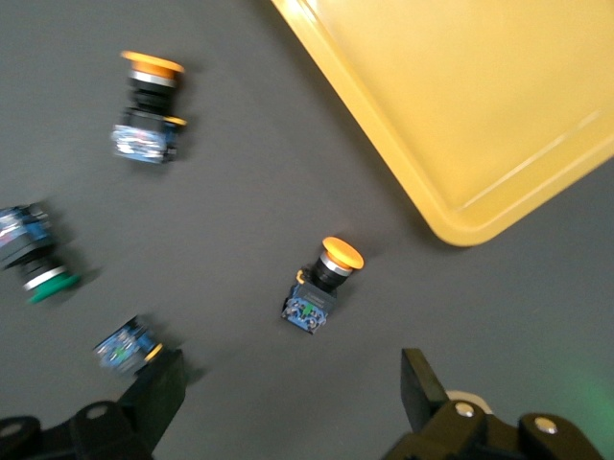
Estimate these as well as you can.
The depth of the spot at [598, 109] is 11.9 inches.
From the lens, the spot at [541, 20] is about 11.2 inches away.
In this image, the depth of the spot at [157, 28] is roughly 11.2 inches.
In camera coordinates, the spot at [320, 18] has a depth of 11.1 inches.
